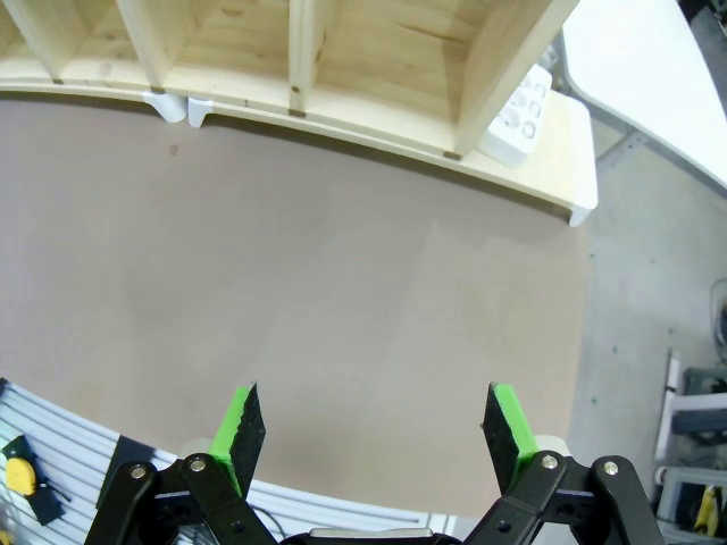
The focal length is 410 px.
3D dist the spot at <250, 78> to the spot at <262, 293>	26 centimeters
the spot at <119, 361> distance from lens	41 centimeters
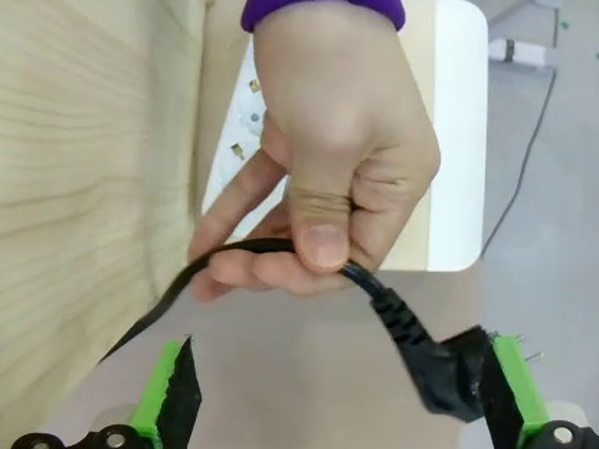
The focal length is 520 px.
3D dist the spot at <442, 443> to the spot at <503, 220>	101 centimeters
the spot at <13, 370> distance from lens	11 centimeters
